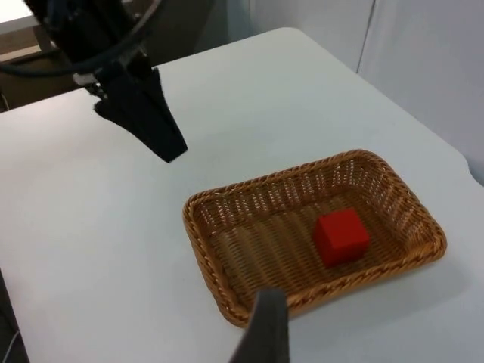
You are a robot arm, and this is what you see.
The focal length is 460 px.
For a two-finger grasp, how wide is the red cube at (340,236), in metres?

It's about 0.068 metres across.

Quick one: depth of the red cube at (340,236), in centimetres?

About 56.4 centimetres from the camera.

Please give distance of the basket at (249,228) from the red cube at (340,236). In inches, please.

That's roughly 5.1 inches.

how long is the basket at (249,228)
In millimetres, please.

around 300 millimetres

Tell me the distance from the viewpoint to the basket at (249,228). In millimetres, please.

About 634 millimetres.

